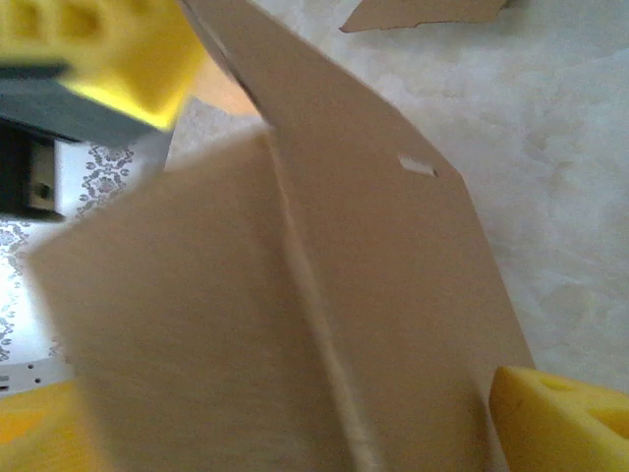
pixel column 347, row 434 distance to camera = 6.5 cm
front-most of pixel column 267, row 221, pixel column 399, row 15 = pixel column 267, row 221
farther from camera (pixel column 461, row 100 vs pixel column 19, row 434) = pixel column 461, row 100
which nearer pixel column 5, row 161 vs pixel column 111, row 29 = pixel column 111, row 29
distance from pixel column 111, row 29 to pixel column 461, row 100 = 24.1 cm
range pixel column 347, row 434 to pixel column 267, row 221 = 3.8 cm
